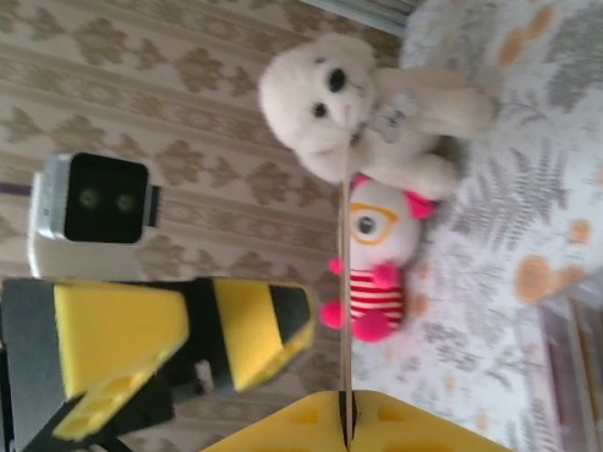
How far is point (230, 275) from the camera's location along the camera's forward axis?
734mm

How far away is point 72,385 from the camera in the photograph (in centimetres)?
14.2

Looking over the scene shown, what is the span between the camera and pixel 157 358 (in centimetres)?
15.3

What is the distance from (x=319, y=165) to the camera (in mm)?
500

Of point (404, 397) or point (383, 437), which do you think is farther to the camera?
point (404, 397)

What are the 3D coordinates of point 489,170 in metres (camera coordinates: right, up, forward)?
(0.184, 0.055, 0.454)

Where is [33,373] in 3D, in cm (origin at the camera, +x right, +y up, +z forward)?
(-8.3, -4.6, 15.4)

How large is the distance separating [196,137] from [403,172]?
13.54 inches

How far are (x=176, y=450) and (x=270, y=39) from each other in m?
0.635

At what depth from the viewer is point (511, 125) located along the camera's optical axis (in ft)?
1.423

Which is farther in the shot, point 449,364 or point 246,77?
point 246,77

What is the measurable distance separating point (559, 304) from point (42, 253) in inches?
10.83

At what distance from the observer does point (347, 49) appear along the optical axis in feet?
1.574

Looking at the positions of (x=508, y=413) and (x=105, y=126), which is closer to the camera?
(x=508, y=413)

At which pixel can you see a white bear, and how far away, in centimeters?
(350, 100), 44.8 centimeters

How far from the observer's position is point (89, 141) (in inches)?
27.14

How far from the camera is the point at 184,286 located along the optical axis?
0.852 feet

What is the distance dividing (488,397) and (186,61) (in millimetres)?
606
